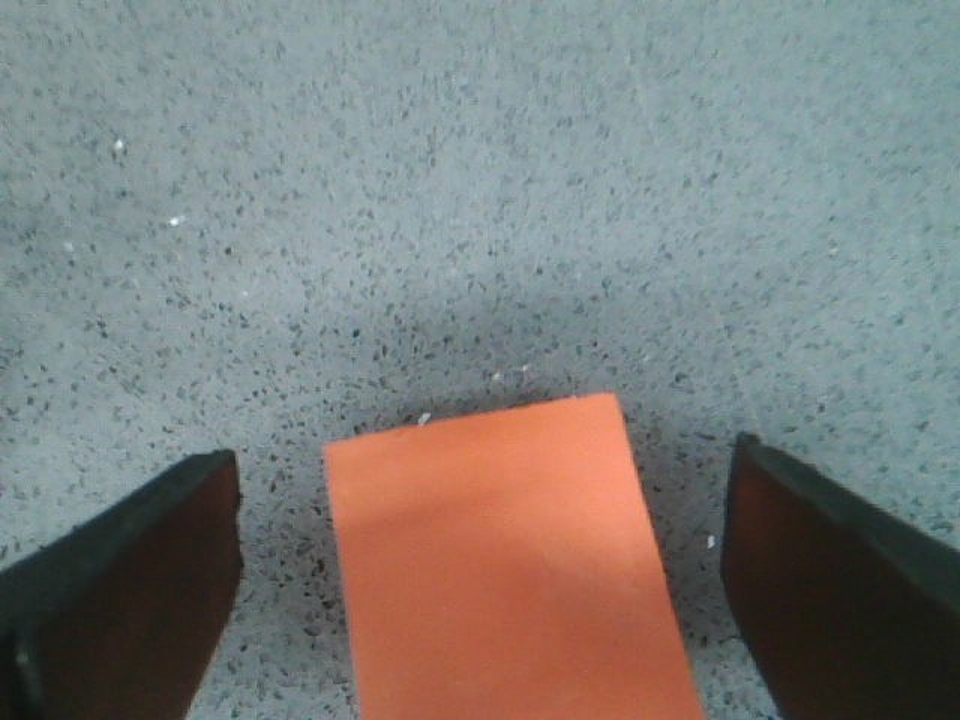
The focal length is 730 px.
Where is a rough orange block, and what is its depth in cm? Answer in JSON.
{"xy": [507, 599], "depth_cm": 13.1}
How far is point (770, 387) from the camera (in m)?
0.218
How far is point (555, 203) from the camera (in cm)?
23.5
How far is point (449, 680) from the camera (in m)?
0.126
